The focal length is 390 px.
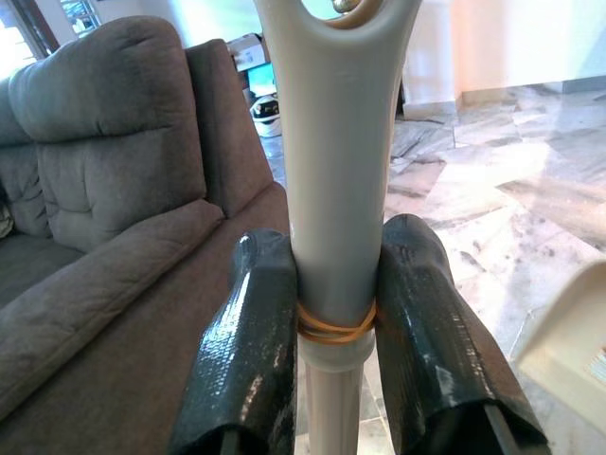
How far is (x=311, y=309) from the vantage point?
3.51 inches

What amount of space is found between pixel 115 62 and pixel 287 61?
85.4cm

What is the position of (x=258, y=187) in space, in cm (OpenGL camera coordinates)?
(-11.5, 9.7, -95.4)

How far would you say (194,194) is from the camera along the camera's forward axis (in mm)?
853

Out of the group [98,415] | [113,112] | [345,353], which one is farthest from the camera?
[113,112]

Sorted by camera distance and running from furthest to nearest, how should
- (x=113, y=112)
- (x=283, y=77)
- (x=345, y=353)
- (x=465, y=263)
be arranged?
(x=465, y=263), (x=113, y=112), (x=345, y=353), (x=283, y=77)

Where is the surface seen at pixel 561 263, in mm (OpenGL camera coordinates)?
(726, -106, -1087)

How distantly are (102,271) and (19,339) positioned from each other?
0.563 feet

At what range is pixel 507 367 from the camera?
0.207ft

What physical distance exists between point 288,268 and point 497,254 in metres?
1.267

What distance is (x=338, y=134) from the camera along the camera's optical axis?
2.61 inches

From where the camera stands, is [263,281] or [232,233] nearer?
[263,281]

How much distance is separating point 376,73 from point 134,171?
2.774ft

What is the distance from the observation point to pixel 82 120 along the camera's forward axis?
0.853 meters

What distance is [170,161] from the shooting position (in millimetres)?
809

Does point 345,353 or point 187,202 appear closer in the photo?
point 345,353

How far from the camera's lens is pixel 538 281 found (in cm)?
106.1

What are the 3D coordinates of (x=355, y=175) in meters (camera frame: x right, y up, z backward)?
(0.009, 0.009, -0.071)

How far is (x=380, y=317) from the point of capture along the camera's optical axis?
8.0 cm

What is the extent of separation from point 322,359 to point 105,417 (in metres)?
0.743

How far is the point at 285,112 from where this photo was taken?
0.070 metres

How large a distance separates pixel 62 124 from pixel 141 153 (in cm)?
27.5

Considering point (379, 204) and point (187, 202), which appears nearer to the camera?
point (379, 204)
